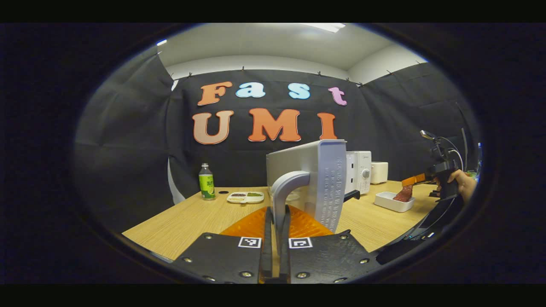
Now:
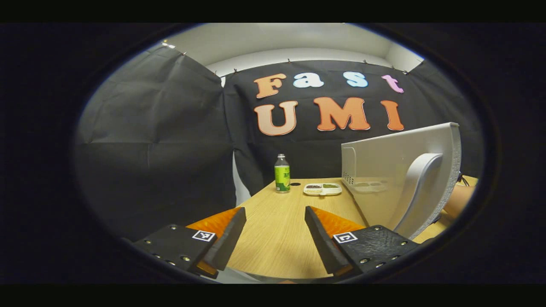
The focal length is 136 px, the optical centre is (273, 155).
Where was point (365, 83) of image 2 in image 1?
[307, 95]
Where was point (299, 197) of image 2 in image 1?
[222, 204]
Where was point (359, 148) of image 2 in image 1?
[271, 160]
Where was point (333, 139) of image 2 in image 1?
[263, 150]
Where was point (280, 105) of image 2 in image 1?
[217, 114]
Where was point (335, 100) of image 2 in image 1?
[271, 112]
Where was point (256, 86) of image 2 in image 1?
[201, 93]
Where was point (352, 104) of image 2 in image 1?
[287, 116]
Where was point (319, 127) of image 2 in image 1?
[250, 137]
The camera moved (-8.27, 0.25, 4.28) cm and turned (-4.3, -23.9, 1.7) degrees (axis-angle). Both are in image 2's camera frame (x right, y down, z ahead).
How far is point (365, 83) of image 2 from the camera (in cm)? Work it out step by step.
Match in image 1: (307, 95)
Lens distortion: too large to triangulate
Depth ≈ 74.0 cm
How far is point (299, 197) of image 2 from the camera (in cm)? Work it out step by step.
Match in image 1: (222, 204)
Lens distortion: too large to triangulate
Depth ≈ 49.4 cm
